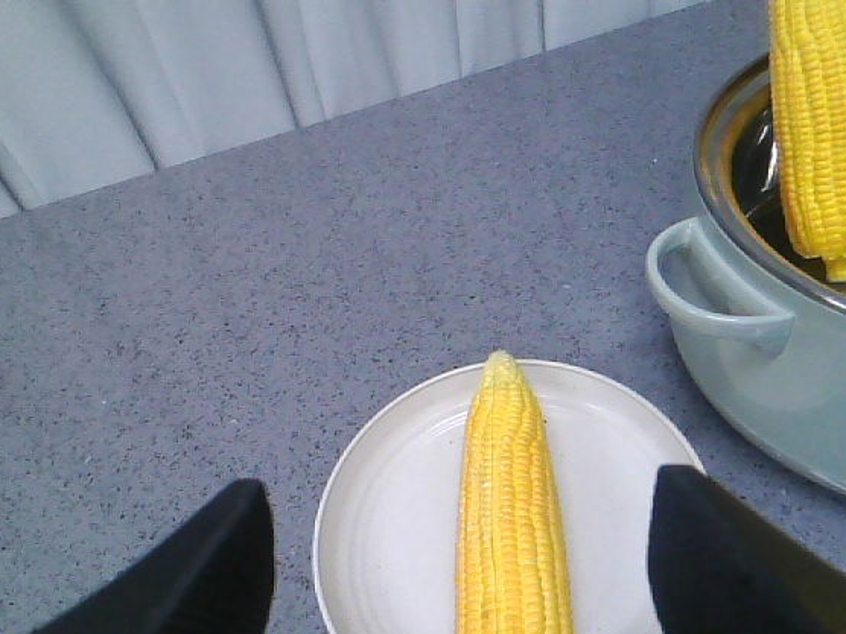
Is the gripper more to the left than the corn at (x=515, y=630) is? yes
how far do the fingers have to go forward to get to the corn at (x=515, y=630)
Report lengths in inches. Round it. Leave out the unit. 6
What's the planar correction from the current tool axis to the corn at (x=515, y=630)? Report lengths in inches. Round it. 1 right / 6 down
